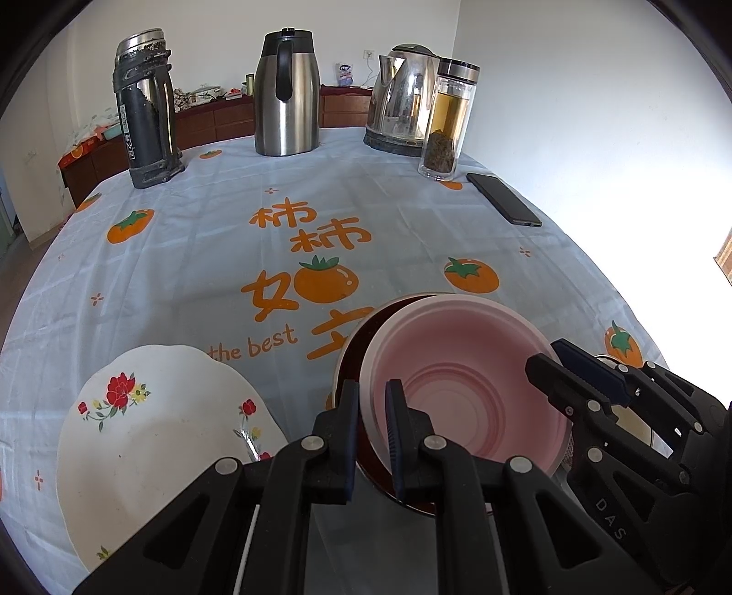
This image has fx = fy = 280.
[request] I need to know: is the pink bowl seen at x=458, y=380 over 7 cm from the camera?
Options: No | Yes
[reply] Yes
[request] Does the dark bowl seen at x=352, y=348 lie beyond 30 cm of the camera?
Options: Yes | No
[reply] No
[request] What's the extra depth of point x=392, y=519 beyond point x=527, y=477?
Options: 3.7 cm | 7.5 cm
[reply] 7.5 cm
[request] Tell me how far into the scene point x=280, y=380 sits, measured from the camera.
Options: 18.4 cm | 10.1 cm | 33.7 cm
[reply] 18.4 cm
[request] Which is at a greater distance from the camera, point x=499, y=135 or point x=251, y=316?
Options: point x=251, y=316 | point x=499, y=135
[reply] point x=499, y=135
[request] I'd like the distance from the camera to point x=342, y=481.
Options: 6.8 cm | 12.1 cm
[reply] 6.8 cm
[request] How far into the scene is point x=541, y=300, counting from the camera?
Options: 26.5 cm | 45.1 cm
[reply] 26.5 cm
